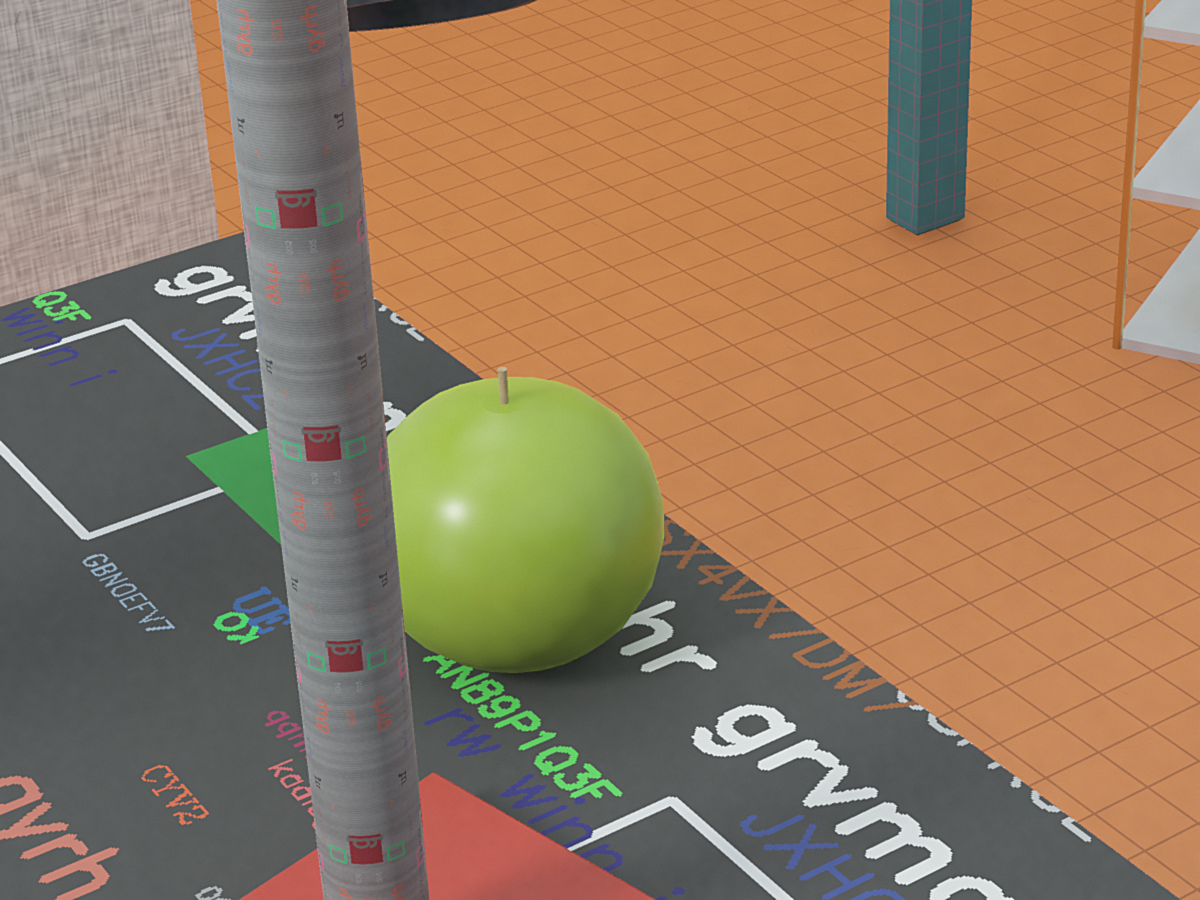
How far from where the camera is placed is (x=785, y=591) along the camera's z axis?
2010mm

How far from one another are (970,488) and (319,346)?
64.57 inches

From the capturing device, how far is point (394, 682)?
57.0 cm

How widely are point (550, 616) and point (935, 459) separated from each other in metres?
1.484

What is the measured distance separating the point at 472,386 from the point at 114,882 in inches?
6.45

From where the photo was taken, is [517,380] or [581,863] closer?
[581,863]

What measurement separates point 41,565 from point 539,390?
0.576 ft

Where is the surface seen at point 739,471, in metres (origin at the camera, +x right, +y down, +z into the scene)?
(0.112, 0.017, 2.160)

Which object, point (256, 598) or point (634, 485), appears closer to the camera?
point (634, 485)

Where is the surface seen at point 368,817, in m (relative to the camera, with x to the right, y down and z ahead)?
(-0.050, 0.080, 0.582)

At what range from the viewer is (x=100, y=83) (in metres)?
1.023

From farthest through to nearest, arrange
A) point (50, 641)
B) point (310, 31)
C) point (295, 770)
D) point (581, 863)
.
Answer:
point (50, 641) > point (295, 770) > point (581, 863) > point (310, 31)

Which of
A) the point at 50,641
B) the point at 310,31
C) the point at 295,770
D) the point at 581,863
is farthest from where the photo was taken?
the point at 50,641

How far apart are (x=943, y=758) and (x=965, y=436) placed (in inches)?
59.24

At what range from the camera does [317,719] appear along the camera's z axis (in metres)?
0.572

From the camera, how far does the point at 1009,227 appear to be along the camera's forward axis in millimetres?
2517

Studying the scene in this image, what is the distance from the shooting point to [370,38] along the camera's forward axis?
117.28 inches

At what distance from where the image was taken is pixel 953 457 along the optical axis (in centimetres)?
216.6

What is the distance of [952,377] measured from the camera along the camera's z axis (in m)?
2.278

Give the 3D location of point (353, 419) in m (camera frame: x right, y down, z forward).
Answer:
(-0.049, -0.006, 0.533)

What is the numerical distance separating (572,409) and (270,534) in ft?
0.443

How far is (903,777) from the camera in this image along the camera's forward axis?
0.700 meters

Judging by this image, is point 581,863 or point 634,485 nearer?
point 581,863
